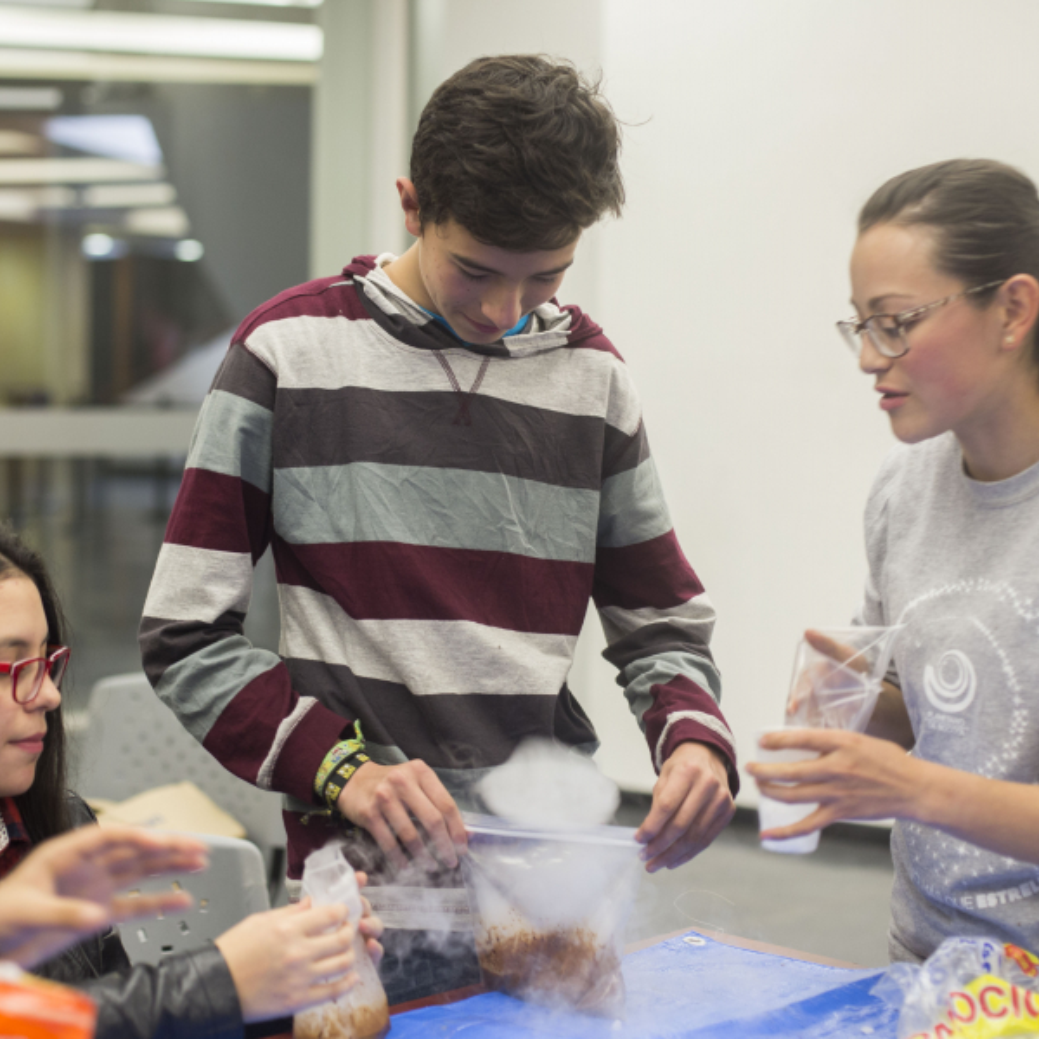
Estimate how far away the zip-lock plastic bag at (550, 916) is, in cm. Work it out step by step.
Endpoints: (550, 830), (550, 1007)
Physical size: about 18.3 cm
Apparent size = 1007 - 830 = 177 px
Focal length: about 1160 px
Depth = focal length * physical size / apparent size = 1160 * 18.3 / 177 = 119.9 cm
